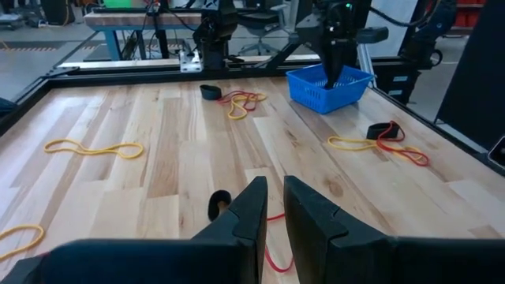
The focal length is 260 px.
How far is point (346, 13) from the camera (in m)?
0.430
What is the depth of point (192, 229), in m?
0.273
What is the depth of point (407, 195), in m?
0.326
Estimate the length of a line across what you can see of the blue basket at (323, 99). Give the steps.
True size ≈ 16.3 cm
Edges: (290, 94), (369, 80)
Apparent size = √((369 - 290)² + (94 - 80)²) = 80 px
